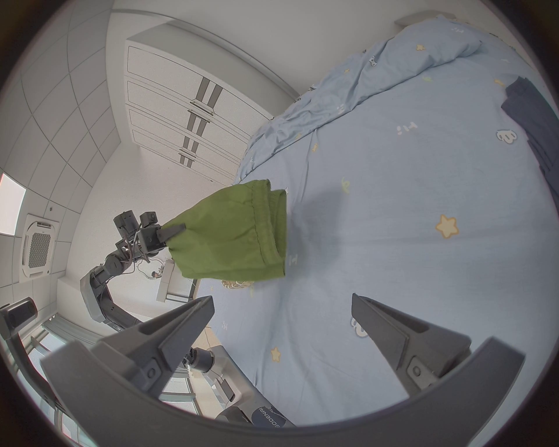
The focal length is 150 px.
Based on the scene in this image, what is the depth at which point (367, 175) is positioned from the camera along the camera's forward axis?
0.29 metres

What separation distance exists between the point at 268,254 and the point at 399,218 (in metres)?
0.24

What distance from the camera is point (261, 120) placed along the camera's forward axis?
1124 mm

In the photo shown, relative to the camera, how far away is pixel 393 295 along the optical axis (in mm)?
180

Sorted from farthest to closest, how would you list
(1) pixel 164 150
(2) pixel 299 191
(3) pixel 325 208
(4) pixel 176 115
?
(1) pixel 164 150 > (4) pixel 176 115 > (2) pixel 299 191 > (3) pixel 325 208

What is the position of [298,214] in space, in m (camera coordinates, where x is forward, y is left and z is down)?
(0.427, -0.058, -0.028)

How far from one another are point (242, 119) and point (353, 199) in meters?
1.29

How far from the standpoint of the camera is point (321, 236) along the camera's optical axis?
1.101ft

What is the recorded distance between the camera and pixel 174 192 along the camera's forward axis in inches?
88.06

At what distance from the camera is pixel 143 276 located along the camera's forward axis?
88.96 inches

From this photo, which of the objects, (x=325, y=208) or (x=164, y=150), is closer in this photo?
(x=325, y=208)

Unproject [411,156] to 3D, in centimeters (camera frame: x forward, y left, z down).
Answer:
(21.9, -26.0, -13.2)

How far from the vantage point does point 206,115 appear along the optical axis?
112.9 centimetres

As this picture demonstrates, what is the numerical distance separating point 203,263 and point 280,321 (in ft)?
0.74

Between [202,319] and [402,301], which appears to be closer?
[202,319]

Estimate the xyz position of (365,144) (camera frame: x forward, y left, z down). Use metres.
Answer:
(0.321, -0.220, -0.200)

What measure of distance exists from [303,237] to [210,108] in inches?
54.91

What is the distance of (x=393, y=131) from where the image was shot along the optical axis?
26.4 centimetres

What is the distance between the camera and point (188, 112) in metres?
1.09

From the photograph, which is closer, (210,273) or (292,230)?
(210,273)

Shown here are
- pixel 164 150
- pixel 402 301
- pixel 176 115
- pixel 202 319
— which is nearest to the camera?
pixel 202 319

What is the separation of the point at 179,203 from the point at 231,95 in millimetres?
2051

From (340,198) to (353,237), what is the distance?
0.10 m
